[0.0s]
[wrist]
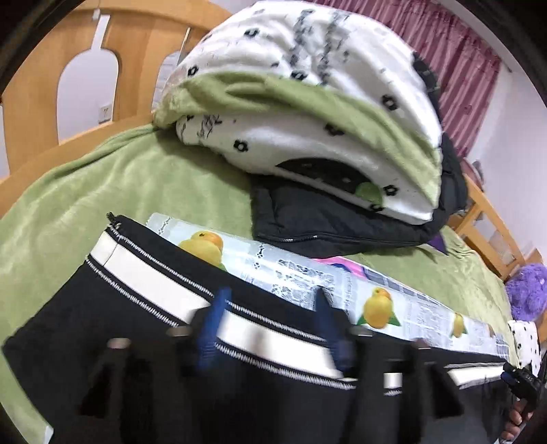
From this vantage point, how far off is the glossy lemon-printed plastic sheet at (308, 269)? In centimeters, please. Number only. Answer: 26.1
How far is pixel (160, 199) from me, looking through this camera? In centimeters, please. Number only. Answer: 26.8
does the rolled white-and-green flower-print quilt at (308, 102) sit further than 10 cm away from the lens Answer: Yes.
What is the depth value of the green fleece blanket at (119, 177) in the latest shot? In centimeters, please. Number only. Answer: 26.9
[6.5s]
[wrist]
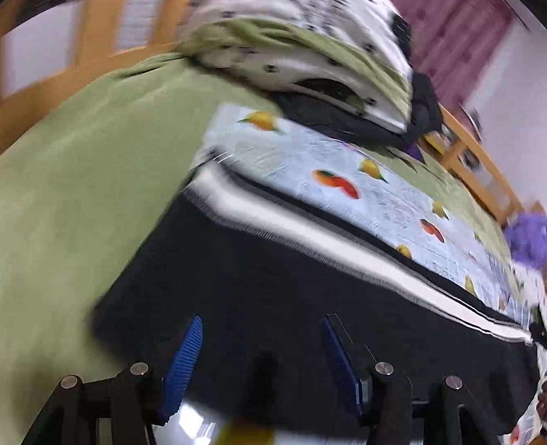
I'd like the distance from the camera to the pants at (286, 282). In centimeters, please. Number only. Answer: 21.0
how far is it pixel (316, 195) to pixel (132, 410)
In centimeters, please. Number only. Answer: 32.1
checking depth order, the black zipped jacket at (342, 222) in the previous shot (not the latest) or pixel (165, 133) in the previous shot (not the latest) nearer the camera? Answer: black zipped jacket at (342, 222) in the previous shot (not the latest)
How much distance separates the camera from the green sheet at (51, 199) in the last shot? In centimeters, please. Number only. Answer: 16.2
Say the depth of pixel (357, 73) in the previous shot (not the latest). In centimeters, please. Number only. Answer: 21.6
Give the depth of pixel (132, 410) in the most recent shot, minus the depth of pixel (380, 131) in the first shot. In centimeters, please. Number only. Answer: -19.3
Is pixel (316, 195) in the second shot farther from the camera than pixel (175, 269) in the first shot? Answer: Yes.
